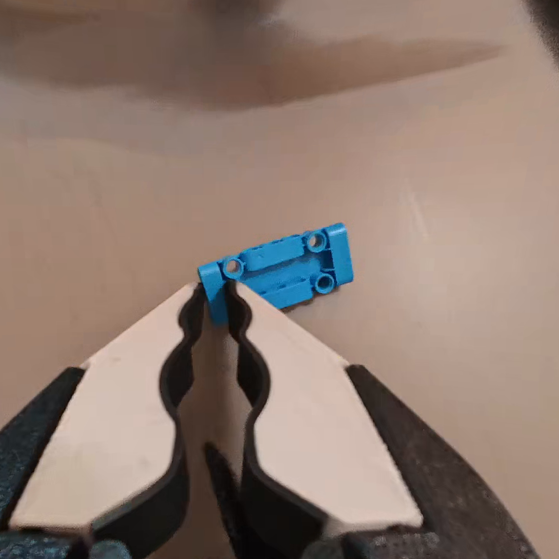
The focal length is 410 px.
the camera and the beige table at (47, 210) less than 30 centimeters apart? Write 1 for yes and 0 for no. 1
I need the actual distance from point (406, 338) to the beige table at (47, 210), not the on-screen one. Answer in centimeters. 15.8 centimeters
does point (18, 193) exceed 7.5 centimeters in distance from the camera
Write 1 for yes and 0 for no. 1
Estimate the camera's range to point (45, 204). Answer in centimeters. 16.8 centimeters
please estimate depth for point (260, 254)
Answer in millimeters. 154 millimeters
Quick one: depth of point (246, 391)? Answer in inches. 4.3 inches
